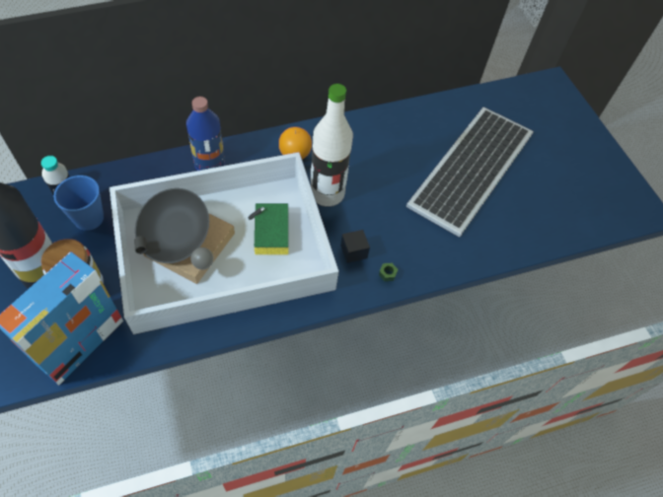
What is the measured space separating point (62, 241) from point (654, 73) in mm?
2384

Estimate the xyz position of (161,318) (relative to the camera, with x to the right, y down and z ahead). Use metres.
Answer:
(-0.316, 0.129, 1.091)

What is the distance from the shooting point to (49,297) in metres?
0.927

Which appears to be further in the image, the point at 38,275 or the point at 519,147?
the point at 519,147

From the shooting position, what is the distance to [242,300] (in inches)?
44.15

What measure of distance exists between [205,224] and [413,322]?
0.883 meters

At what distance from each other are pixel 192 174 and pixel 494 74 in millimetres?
1622

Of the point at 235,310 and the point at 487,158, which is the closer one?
the point at 235,310

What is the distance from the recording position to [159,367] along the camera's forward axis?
109.5 centimetres

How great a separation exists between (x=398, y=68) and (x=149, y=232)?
3.224 ft

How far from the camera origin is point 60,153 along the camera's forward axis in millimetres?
1641

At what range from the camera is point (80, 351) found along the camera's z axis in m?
1.053

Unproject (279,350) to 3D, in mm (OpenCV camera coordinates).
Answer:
(-154, 302, 1761)

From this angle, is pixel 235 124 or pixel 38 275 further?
pixel 235 124

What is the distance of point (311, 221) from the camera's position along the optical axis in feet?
4.100

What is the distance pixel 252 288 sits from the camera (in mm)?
1099

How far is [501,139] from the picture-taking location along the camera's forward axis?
4.625 ft
